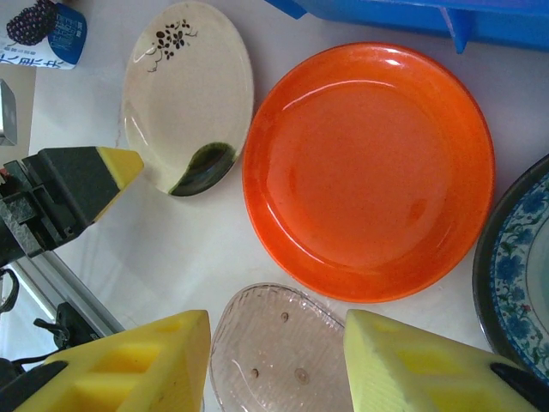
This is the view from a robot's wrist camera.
Q1. Vertical misalignment, gripper frame, to the orange plate at pixel column 369, row 156: how much and which way? Reply in plain English.
A1. Shift 0.9 centimeters up to line up.

Q2. how much up/down does the arm need to go, in the tool frame, to face the beige plate at pixel column 187, row 102 straight on
Reply in plain English.
A2. Moving 2.3 centimeters up aligns it.

Q3. If the hand keeps moving straight where it points, how far until the fingertips are level with the orange plate at pixel column 369, row 156? Reply in plain English.
A3. Close to 12.3 centimeters.

Q4. Which one, up or down in the camera frame, makes the tool point straight at the blue plastic bin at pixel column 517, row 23? Reply in plain English.
A4. Up in the wrist-cam view.

Q5. In the left-right direction, how far is the blue plastic bin from the fingers? Reply in plain English.
A5. Maybe 8.7 centimeters right.

Q6. Relative to the gripper, how far over to the left or right is the orange plate at pixel column 369, row 156? Reply in plain English.
A6. 5.4 centimeters right, more or less.

